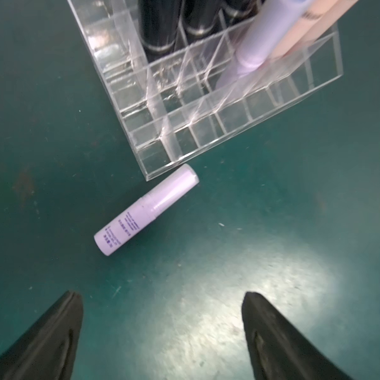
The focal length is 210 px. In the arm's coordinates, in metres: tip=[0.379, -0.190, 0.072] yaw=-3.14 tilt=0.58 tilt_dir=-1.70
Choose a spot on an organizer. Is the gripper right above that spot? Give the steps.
Organizer: at (190, 131)
Where the gripper would land: (155, 267)
Gap right in the picture ≈ 0.026 m
Gap up in the picture ≈ 0.095 m
Picture right, in the arm's axes = (cos(yaw), sin(yaw)) = (cos(-3.14), sin(-3.14)) = (-1.000, -0.002)
Picture up, in the arm's axes = (-sin(yaw), cos(yaw)) = (0.002, -1.000)
Move = gap right × picture right + gap up × picture up = 0.026 × (-1.000, -0.002) + 0.095 × (0.002, -1.000) = (-0.026, -0.095) m
Target = tip + move = (0.379, -0.190) + (-0.026, -0.095) = (0.353, -0.285) m
Length of the move = √((-0.026)² + (-0.095)²) = 0.098 m
Lined up (within 0.02 m)? 0.098 ≥ 0.02, so no
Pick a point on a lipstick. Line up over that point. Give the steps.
Lipstick: at (145, 215)
Where the gripper would land: (155, 267)
Gap right in the picture ≈ -0.008 m
Gap up in the picture ≈ 0.035 m
Picture right, in the arm's axes = (cos(yaw), sin(yaw)) = (cos(-3.14), sin(-3.14)) = (-1.000, -0.002)
Picture up, in the arm's axes = (-sin(yaw), cos(yaw)) = (0.002, -1.000)
Move = gap right × picture right + gap up × picture up = -0.008 × (-1.000, -0.002) + 0.035 × (0.002, -1.000) = (0.008, -0.035) m
Target = tip + move = (0.379, -0.190) + (0.008, -0.035) = (0.387, -0.225) m
Length of the move = √(0.008² + (-0.035)²) = 0.036 m
Lined up to begin with (within 0.02 m)? 0.036 ≥ 0.02, so no
